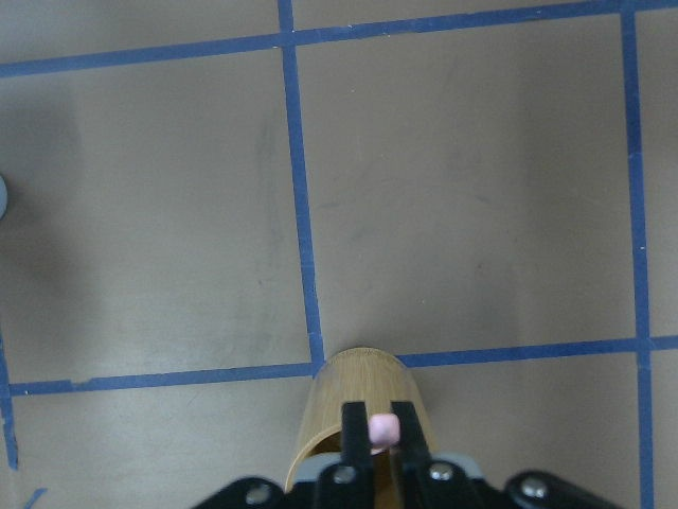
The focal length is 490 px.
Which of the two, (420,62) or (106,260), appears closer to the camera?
(420,62)

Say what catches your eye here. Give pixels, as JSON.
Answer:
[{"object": "holder", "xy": [355, 398]}]

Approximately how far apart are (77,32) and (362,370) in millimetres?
310

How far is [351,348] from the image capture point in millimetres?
363

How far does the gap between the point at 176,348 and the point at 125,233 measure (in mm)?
92

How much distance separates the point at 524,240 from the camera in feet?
1.150

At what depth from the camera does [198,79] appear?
1.145 feet

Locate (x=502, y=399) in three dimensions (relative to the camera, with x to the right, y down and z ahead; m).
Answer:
(0.119, 0.106, 0.362)

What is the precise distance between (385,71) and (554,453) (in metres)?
0.304

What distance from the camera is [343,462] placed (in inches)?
4.62

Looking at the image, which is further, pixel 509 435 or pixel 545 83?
pixel 509 435

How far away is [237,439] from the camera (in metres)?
0.373

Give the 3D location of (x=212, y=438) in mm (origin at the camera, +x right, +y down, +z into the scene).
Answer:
(-98, 140, 374)

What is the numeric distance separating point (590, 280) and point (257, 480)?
1.034 ft

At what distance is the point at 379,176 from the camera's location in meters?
0.350

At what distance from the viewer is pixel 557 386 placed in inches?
14.16

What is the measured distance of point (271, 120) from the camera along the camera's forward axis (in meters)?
0.350

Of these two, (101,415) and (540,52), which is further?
(101,415)
